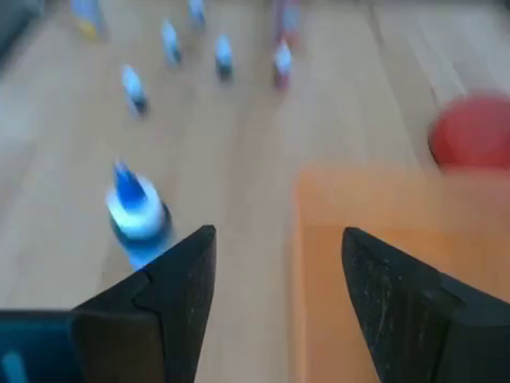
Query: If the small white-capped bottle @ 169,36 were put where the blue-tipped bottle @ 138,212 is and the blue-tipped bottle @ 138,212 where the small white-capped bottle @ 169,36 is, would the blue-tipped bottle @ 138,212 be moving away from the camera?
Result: yes
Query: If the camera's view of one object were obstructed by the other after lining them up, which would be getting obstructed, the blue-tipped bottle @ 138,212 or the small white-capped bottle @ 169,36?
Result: the small white-capped bottle
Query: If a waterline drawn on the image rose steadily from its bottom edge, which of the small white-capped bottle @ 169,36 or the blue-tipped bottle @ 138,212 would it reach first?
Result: the blue-tipped bottle
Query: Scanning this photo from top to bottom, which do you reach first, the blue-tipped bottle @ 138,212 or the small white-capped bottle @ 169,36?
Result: the small white-capped bottle
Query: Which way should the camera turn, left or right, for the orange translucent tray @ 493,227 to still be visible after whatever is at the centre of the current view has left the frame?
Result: right
